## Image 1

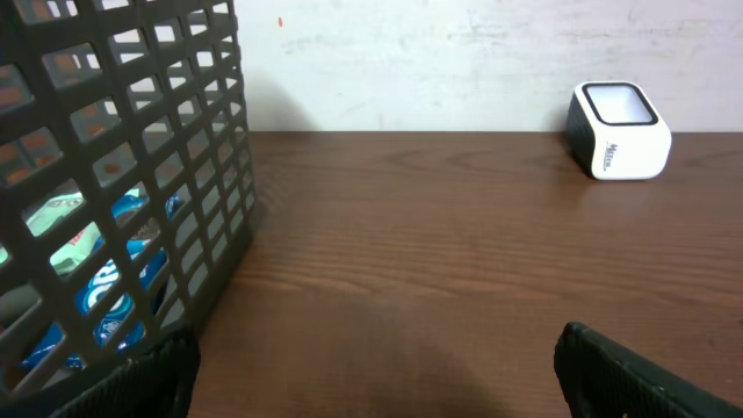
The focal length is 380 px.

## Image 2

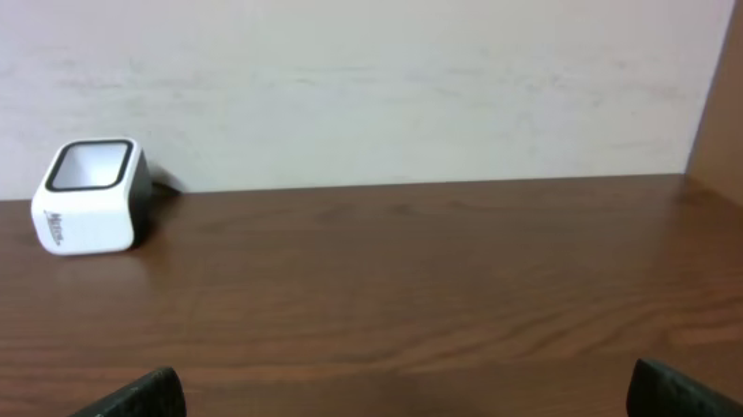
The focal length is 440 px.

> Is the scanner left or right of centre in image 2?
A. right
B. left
B. left
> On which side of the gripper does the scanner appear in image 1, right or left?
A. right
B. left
A. right
